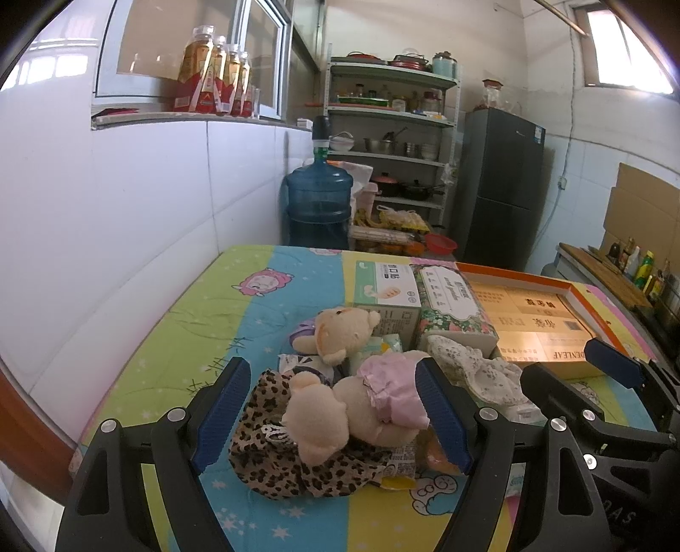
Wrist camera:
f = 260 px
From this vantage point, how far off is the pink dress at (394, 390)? 146 millimeters
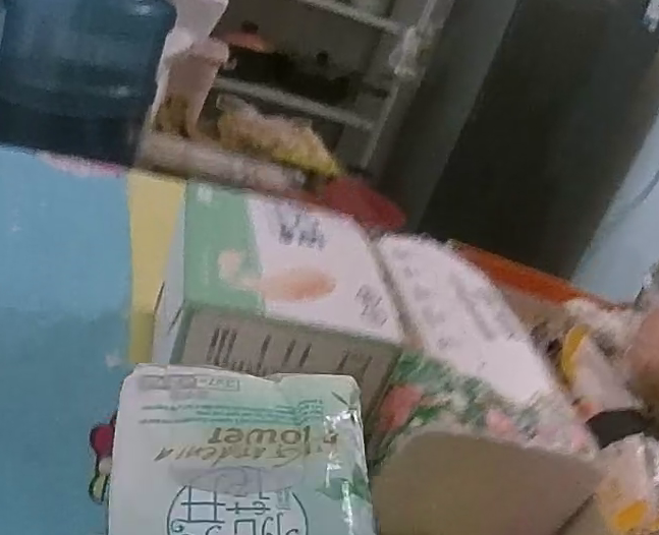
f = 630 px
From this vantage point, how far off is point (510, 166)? 2040 millimeters
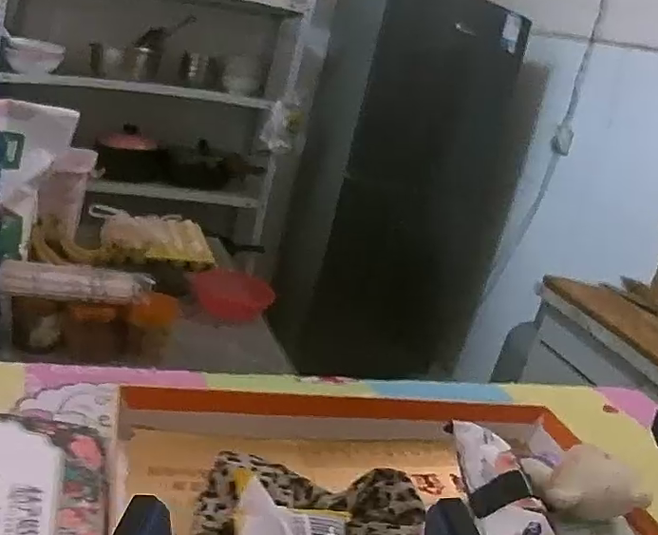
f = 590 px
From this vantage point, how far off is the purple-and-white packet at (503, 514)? 248 millimeters
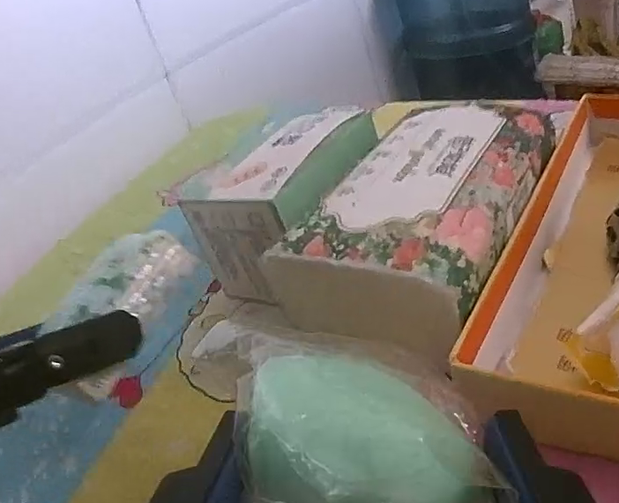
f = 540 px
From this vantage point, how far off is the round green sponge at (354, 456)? 93 millimeters
